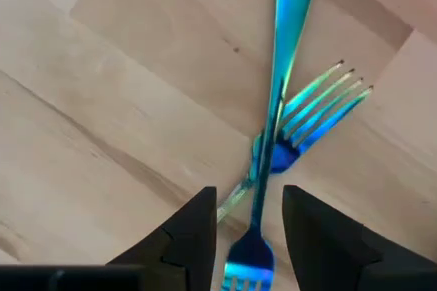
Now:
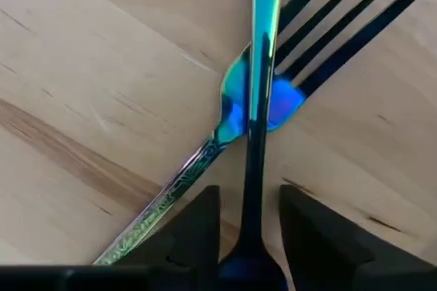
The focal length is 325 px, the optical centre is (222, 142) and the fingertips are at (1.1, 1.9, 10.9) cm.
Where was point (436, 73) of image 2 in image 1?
[385, 146]
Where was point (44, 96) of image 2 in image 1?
[155, 155]
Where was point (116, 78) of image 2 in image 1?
[196, 146]
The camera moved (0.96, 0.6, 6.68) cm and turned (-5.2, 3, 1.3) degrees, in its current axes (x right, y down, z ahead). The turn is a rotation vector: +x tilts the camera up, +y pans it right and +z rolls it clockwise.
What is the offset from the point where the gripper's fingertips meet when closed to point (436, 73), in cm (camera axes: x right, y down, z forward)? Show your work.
In image 1: (385, 146)
Lens distortion: small
Corrected for the turn = (385, 146) rotated by (5.2, -3, -1.3) degrees = (364, 113)
Parallax in x = 364 - 436 = -72 px
Pixels from centre = 364 - 222 = 142 px
Depth = (focal length × move right - pixels from centre × move ahead) / parallax = (325 × 0.96 - 142 × 6.68) / (-72) = (312 - 948.56) / (-72) = -636.56 / (-72) = 8.8 cm
Right of the camera = (x - centre x) × depth / focal length = (436 - 222) × 8.8 / 325 = 5.8 cm
Down from the camera = (y - centre y) × depth / focal length = (73 - 142) × 8.8 / 325 = -1.9 cm
Offset = (right, down, depth) - fingertips = (5.8, -1.9, 8.8) - (1.1, 1.9, 10.9) = (4.7, -3.8, -2.1) cm
Between the fingers? no
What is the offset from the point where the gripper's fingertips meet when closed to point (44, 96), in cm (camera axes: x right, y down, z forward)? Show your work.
In image 1: (155, 155)
Lens distortion: small
Corrected for the turn = (155, 155) rotated by (5.2, -3, -1.3) degrees = (137, 127)
Parallax in x = 137 - 44 = 93 px
Pixels from centre = 137 - 222 = -85 px
Depth = (focal length × move right - pixels from centre × move ahead) / parallax = (325 × 0.96 - (-85) × 6.68) / 93 = (312 - (-567.8)) / 93 = 879.8 / 93 = 9.5 cm
Right of the camera = (x - centre x) × depth / focal length = (44 - 222) × 9.5 / 325 = -5.2 cm
Down from the camera = (y - centre y) × depth / focal length = (96 - 142) × 9.5 / 325 = -1.3 cm
Offset = (right, down, depth) - fingertips = (-5.2, -1.3, 9.5) - (1.1, 1.9, 10.9) = (-6.3, -3.2, -1.4) cm
Between the fingers? no
